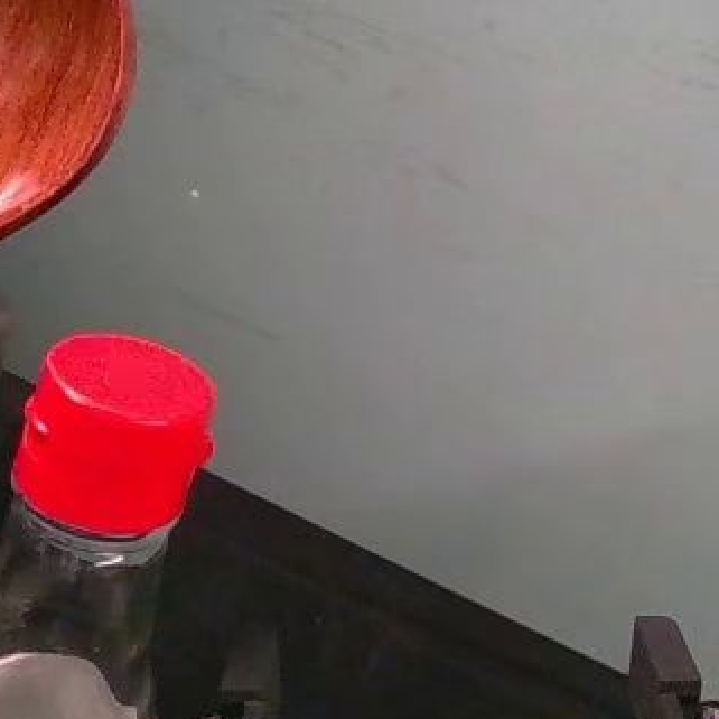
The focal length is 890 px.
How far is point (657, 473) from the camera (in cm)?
67.7
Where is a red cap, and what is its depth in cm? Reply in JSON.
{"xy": [115, 446], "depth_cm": 13.2}
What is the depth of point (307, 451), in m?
0.749
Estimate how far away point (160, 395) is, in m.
0.140
